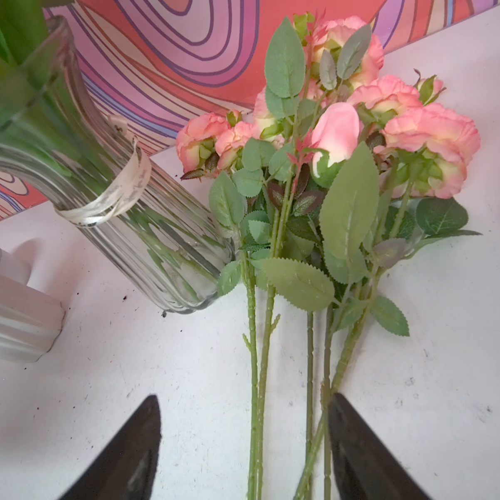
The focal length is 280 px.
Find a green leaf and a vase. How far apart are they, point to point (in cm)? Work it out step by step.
Green leaf: pixel (297, 280), depth ≈ 20.6 cm
Vase: pixel (36, 132), depth ≈ 14.3 cm
Offset across the image ≈ 16.4 cm
Depth offset = 20.6 − 14.3 = 6.3 cm
Distance = √(offset across the image² + depth offset²) = √(16.4² + 6.3²) = 17.6 cm
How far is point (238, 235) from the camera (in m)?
0.265
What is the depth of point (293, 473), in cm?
19.4
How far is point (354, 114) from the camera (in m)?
0.231
